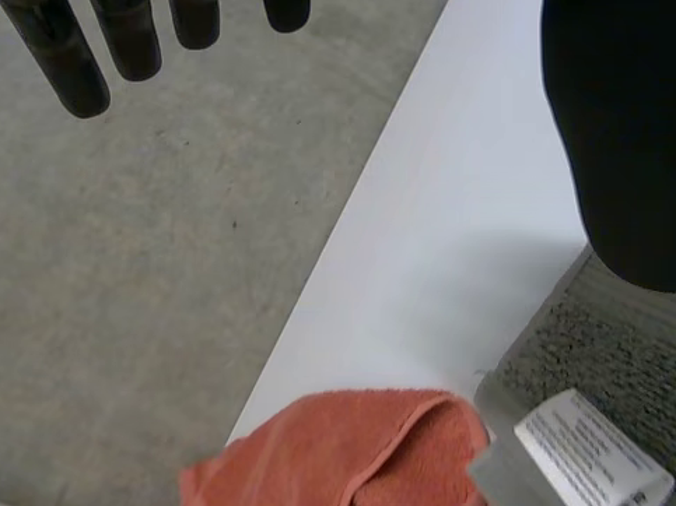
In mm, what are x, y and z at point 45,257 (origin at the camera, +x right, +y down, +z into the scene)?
(-290, 5, 526)

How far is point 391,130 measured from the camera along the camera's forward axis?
59.1 centimetres

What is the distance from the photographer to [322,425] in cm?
35.9

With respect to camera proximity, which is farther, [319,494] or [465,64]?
[465,64]

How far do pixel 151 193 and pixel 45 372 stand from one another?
21.2 cm

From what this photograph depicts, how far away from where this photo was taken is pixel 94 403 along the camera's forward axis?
560mm

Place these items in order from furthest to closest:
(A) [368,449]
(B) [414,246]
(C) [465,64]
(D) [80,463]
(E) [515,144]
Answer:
1. (D) [80,463]
2. (C) [465,64]
3. (B) [414,246]
4. (E) [515,144]
5. (A) [368,449]

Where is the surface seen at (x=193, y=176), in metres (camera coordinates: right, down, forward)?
(-0.150, -0.079, 0.560)

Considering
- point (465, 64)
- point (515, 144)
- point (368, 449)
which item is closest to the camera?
point (368, 449)

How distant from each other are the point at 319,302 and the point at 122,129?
262 millimetres

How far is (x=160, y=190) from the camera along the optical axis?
1.808ft

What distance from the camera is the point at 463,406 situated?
0.265 metres

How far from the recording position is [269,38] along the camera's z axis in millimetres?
564

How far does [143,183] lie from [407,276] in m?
0.300

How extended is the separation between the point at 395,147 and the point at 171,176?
0.230 metres

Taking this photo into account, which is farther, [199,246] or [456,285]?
[199,246]

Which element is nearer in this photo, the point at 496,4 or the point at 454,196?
the point at 454,196

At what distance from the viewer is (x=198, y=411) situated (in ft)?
1.950

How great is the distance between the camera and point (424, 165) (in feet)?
1.523

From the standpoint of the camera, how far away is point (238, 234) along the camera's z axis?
1.908ft

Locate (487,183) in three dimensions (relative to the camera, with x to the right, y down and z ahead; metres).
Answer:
(0.096, -0.045, 0.361)

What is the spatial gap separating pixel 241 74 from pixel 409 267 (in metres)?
0.294

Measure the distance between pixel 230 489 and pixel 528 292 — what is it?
0.969 feet
